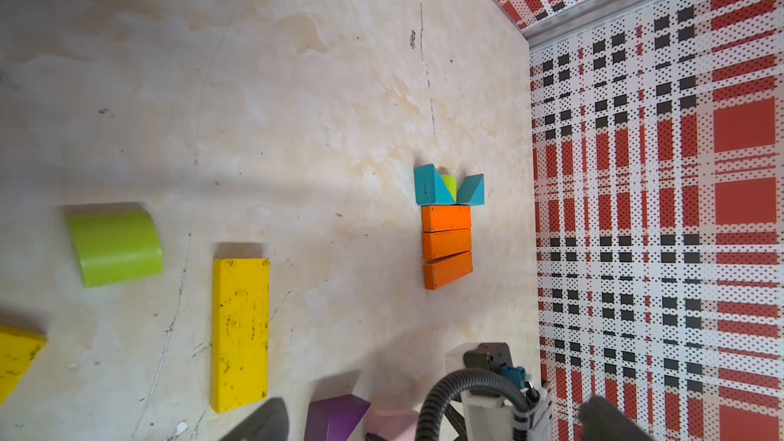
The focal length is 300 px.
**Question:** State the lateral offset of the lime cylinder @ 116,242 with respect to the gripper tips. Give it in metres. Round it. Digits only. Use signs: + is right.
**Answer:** -0.16

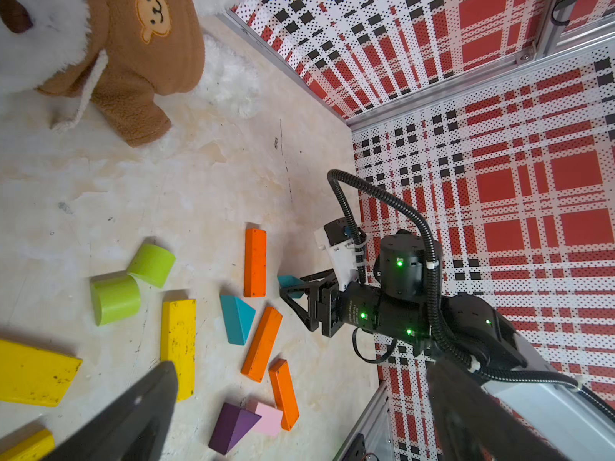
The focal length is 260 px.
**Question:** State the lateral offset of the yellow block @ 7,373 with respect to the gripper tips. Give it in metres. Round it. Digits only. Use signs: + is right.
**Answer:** -0.18

